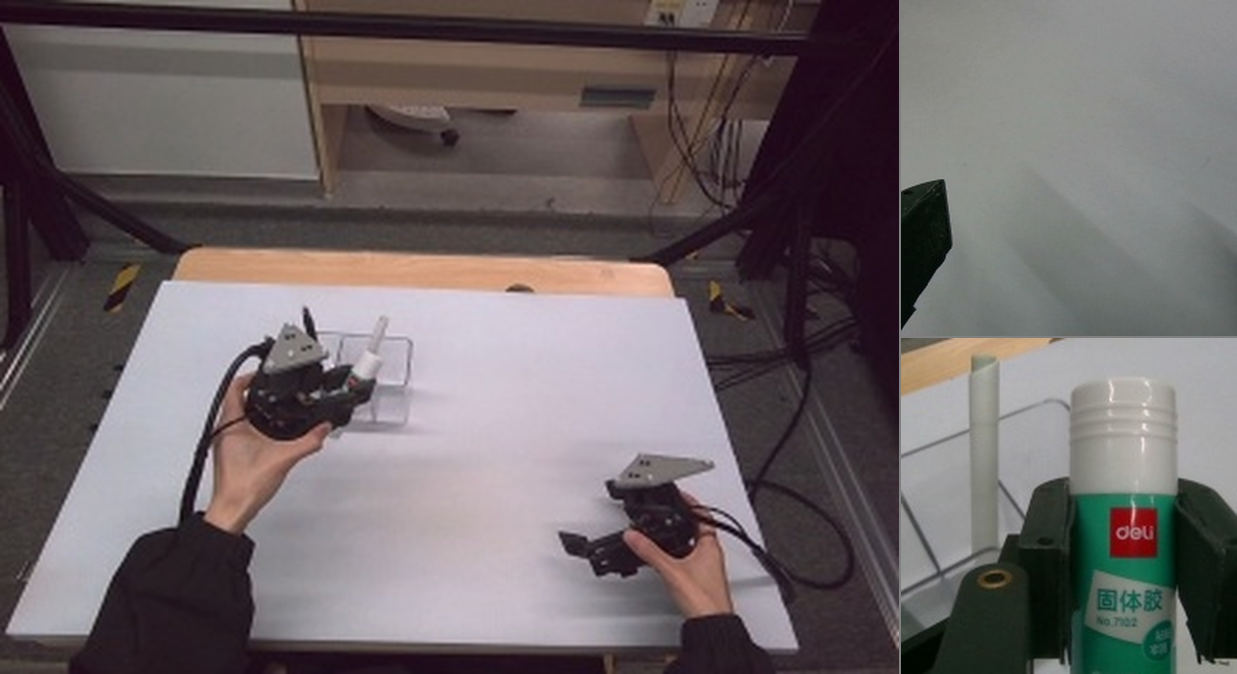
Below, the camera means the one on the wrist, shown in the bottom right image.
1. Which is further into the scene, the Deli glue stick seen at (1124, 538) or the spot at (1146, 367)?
spot at (1146, 367)
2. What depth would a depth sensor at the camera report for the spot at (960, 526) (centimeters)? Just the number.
23.1
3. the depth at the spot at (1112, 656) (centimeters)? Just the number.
7.6
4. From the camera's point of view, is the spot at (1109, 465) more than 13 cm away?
no
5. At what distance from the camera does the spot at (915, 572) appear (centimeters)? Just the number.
22.9
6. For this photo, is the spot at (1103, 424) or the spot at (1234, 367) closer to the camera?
spot at (1103, 424)
